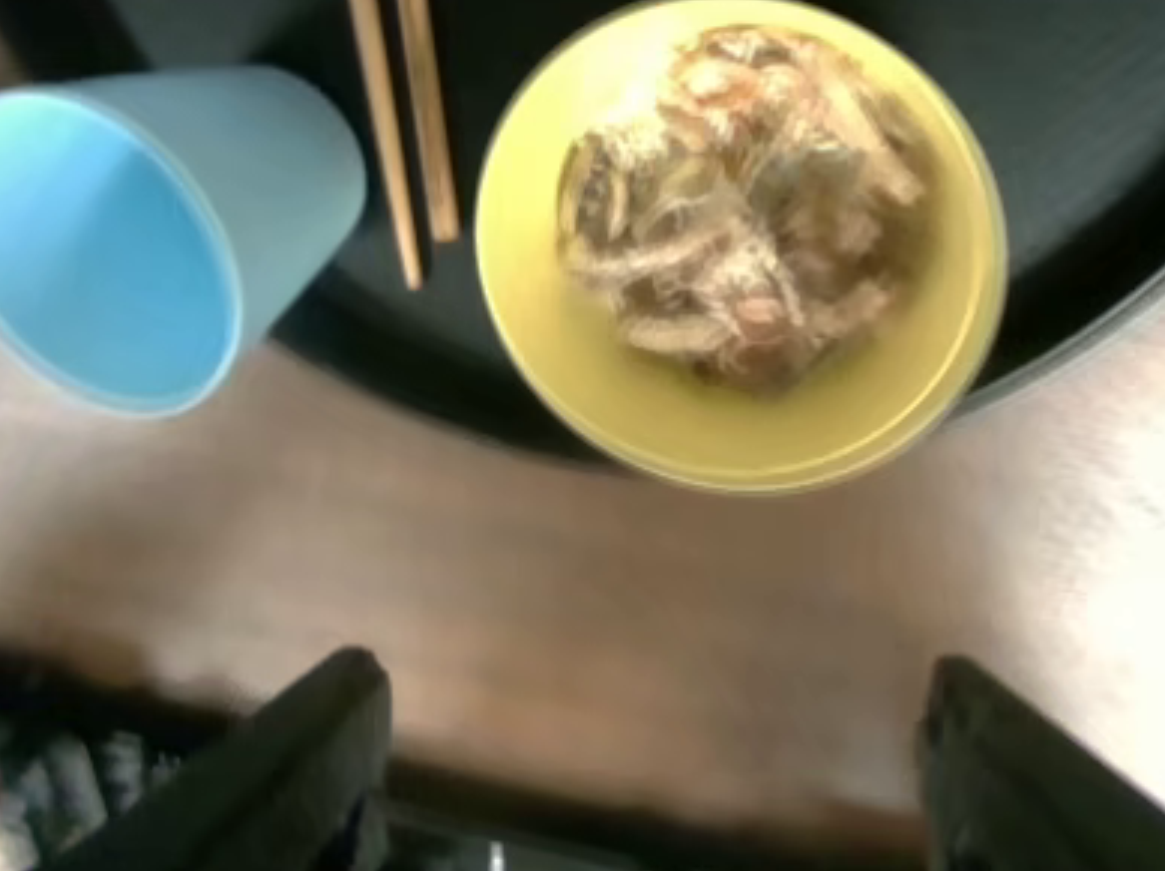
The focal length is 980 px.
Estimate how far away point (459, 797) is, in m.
0.416
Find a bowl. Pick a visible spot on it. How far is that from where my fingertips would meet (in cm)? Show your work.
Where the fingertips would meet: pixel (645, 705), depth: about 9.5 cm
Bowl: pixel (699, 435), depth: about 25.1 cm
Forward = object depth - fingertip depth = 25.1 - 9.5 = 15.6 cm
Right of the fingertips: about 1.4 cm
Down from the fingertips: about -1.2 cm
Straight-line distance = sqrt(forward^2 + right^2 + down^2) = sqrt(15.6^2 + 1.4^2 + (-1.2)^2) = 15.7 cm
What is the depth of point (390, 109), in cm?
27.3
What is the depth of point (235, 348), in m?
0.218
